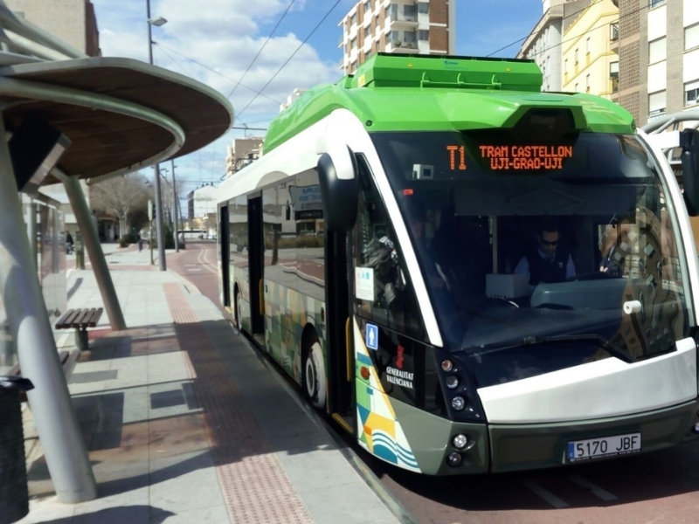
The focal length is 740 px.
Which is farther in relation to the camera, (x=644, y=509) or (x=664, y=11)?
(x=664, y=11)

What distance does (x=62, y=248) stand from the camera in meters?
13.4

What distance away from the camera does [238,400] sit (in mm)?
8367

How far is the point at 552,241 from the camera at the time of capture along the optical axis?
5.28m

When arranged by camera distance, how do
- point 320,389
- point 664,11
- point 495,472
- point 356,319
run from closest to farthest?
point 495,472
point 356,319
point 320,389
point 664,11

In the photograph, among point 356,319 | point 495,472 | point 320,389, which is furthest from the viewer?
point 320,389

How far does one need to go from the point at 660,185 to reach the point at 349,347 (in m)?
2.70

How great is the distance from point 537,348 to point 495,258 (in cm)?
71

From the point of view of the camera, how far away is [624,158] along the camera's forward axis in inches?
221

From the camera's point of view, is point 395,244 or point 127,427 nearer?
point 395,244

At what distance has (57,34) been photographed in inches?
2004

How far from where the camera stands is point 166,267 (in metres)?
38.2

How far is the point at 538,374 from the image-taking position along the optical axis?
4.79 metres

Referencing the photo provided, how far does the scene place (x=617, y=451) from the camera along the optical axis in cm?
498

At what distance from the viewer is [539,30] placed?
6969cm

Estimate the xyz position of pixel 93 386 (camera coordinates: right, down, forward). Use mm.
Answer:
(-3233, 1570, 9320)

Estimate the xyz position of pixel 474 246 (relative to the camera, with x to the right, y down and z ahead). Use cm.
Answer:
(87, -11, 516)

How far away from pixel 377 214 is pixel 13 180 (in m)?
2.73

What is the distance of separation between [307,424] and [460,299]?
2873mm

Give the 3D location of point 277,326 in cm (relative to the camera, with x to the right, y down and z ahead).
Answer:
(-87, 77, 890)

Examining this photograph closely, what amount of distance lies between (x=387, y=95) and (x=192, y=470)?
11.0 ft

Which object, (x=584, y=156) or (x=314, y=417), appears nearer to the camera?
(x=584, y=156)

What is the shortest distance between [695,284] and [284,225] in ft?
13.8
